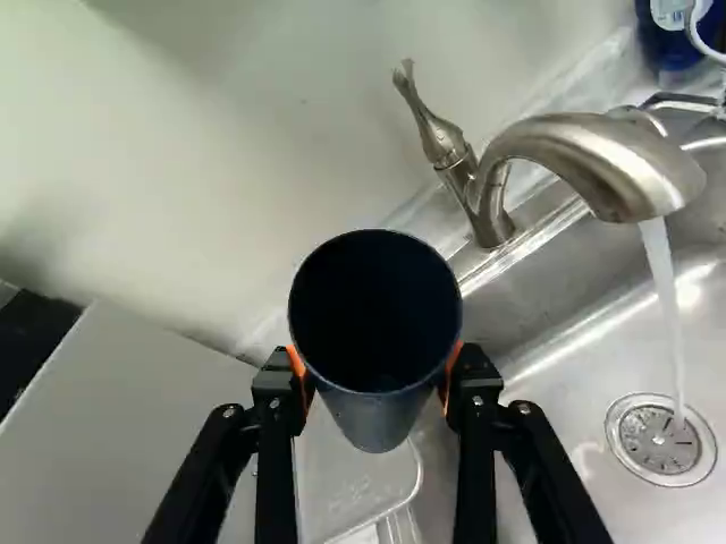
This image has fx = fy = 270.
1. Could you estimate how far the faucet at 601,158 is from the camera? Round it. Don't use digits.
fifteen centimetres
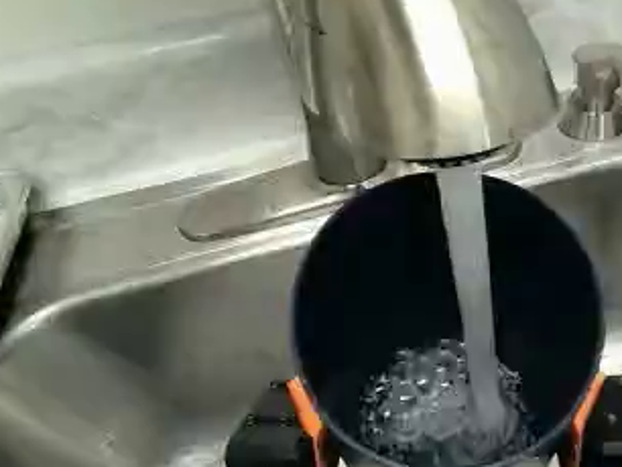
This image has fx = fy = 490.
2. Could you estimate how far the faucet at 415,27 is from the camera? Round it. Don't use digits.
eleven centimetres
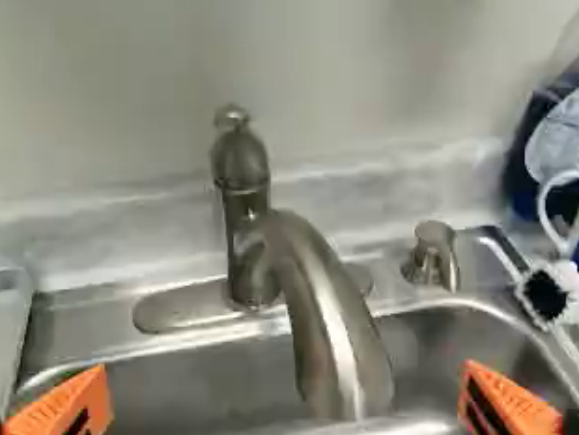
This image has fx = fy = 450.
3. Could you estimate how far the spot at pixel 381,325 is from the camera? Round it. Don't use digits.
forty-eight centimetres
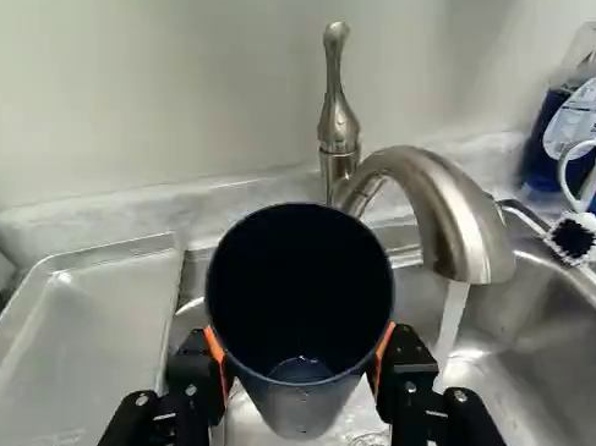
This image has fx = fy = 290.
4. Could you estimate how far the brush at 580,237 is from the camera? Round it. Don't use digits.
thirty-six centimetres
